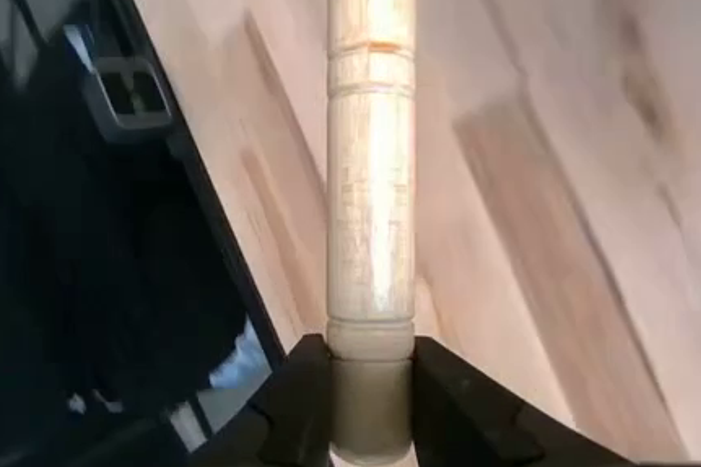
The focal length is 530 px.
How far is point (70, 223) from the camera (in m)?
0.550
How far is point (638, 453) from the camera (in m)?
0.249
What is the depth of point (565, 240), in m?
0.243
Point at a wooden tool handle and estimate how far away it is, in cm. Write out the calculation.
Pixel: (378, 347)
Opposite edges: (330, 218), (412, 218)
Apparent size = 412 - 330 = 82 px
True size ~ 1.5 cm
Distance from the camera = focal length * true size / apparent size = 530 * 1.5 / 82 = 9.7 cm
